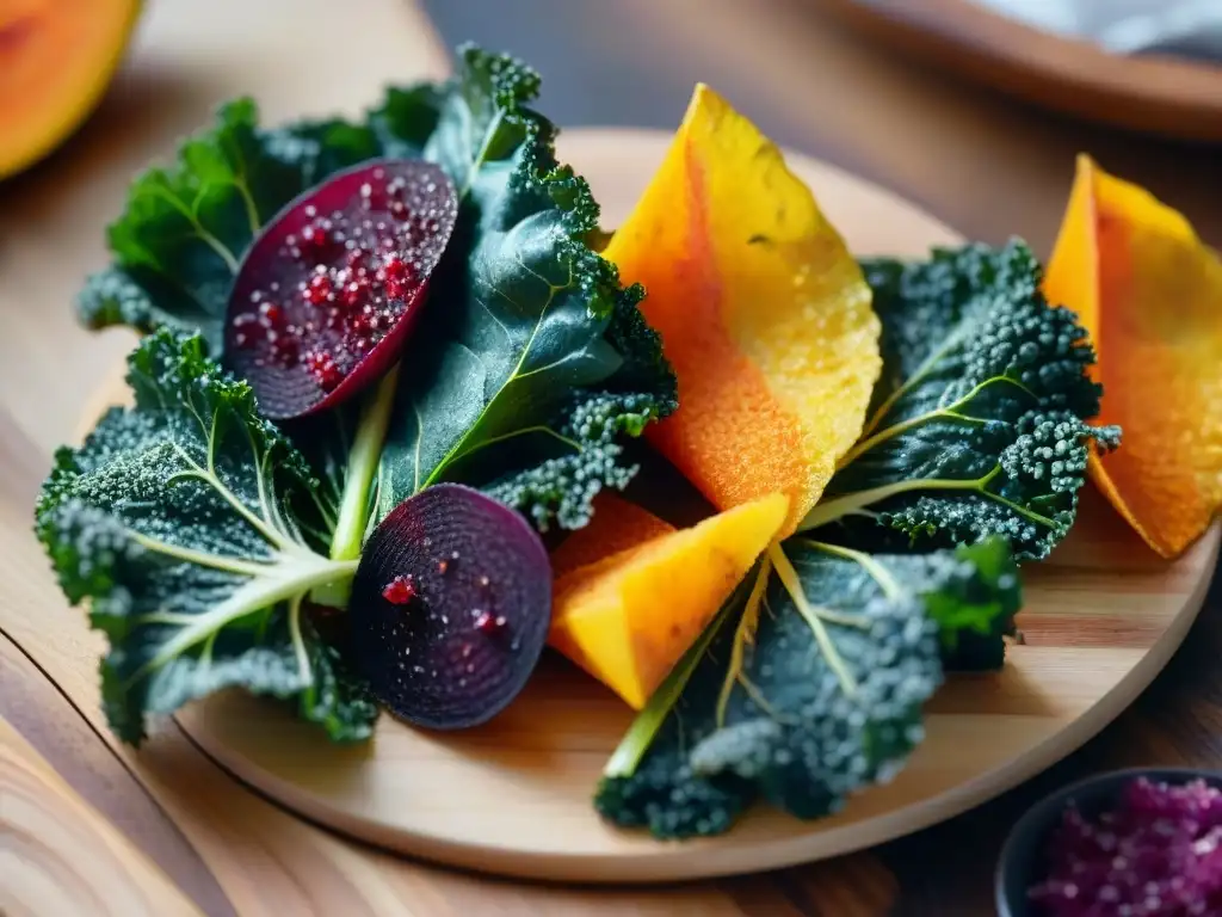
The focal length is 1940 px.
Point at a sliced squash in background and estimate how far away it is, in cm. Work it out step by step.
Position in the image: (751, 315)
Opposite edges: (699, 88), (795, 524)
Size in the image = √((795 - 699)² + (524 - 88)²) = 446 px
Physical size ≈ 9.8 cm
Depth = focal length · physical size / size in the image = 1940 · 9.8 / 446 = 42.6 cm
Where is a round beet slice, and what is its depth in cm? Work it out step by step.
Position in the image: (338, 284)
Opposite edges: (257, 397), (427, 164)
Size in the image = √((427 - 257)² + (397 - 164)²) = 288 px
Physical size ≈ 6.5 cm
Depth = focal length · physical size / size in the image = 1940 · 6.5 / 288 = 43.8 cm
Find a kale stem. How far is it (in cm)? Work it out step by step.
Position in the image: (359, 482)
Opposite edges: (329, 603), (396, 363)
Size in the image = √((396 - 329)² + (603 - 363)²) = 249 px
Physical size ≈ 5.4 cm
Depth = focal length · physical size / size in the image = 1940 · 5.4 / 249 = 42.1 cm
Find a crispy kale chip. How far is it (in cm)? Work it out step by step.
Position in the image: (491, 296)
Opposite edges: (158, 168), (666, 413)
Size in the image = √((666 - 158)² + (413 - 168)²) = 564 px
Physical size ≈ 12.3 cm
Depth = focal length · physical size / size in the image = 1940 · 12.3 / 564 = 42.3 cm
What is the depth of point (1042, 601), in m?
0.41
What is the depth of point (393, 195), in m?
0.44
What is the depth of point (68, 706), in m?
0.41
